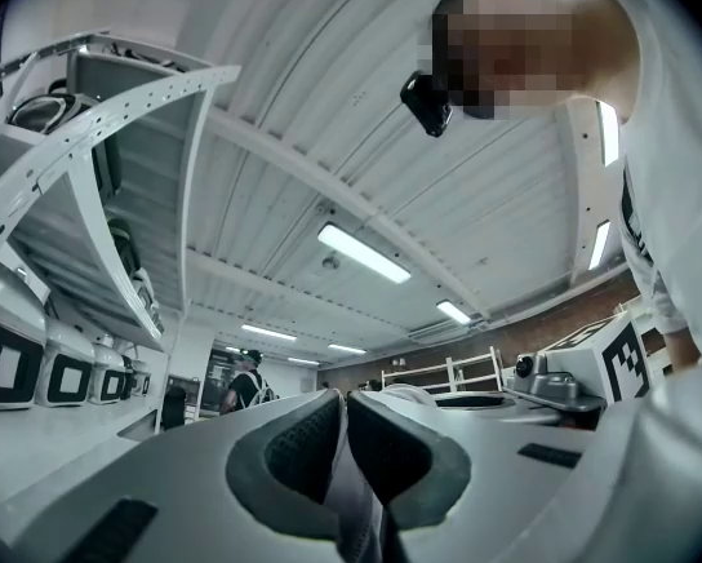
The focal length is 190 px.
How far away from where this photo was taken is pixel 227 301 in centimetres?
352.4

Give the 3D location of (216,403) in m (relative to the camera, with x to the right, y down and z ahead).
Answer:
(-3.521, 3.173, 3.883)

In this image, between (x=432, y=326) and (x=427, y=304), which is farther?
(x=432, y=326)

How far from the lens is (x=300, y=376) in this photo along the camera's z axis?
4673mm

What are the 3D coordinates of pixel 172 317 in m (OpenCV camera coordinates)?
(-4.508, 0.833, 3.780)

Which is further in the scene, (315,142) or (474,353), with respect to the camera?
(474,353)

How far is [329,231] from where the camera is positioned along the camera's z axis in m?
1.69

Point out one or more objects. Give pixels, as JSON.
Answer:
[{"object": "cloth", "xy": [346, 497]}]

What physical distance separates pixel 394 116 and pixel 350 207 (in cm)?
80.2

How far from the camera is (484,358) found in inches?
136.52

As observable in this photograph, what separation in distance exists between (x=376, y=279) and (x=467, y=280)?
59.74 inches

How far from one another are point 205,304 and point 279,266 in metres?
2.48

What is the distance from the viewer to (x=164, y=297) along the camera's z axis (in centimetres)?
125.1

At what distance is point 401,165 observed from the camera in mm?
1534

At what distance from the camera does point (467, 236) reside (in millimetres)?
2171

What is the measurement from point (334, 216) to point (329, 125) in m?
0.87

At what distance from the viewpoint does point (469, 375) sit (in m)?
3.66

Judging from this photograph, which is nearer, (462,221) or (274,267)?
(462,221)
